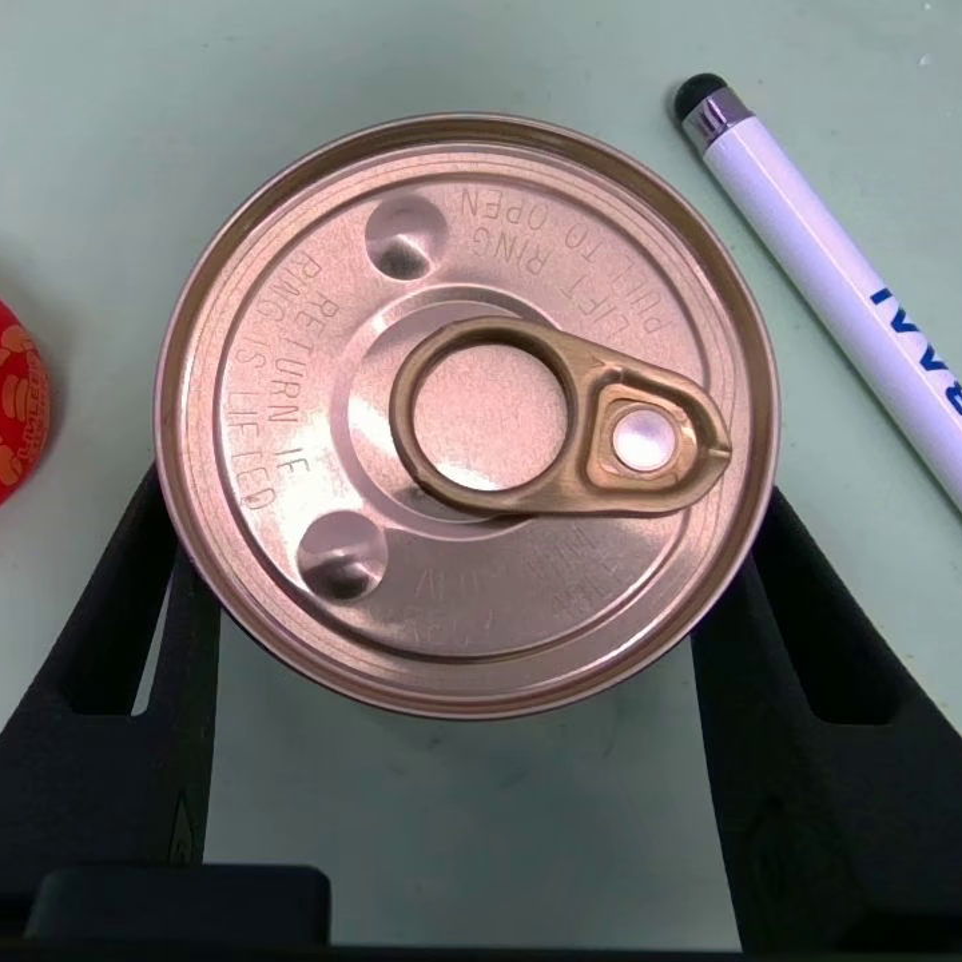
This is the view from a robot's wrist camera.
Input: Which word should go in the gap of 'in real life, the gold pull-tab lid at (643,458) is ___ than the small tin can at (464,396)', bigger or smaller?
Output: smaller
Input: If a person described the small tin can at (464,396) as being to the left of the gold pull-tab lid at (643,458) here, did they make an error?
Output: no
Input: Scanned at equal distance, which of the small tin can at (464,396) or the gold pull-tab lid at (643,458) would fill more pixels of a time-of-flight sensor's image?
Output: the small tin can
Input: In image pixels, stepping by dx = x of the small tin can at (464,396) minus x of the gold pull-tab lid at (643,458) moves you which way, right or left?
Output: left
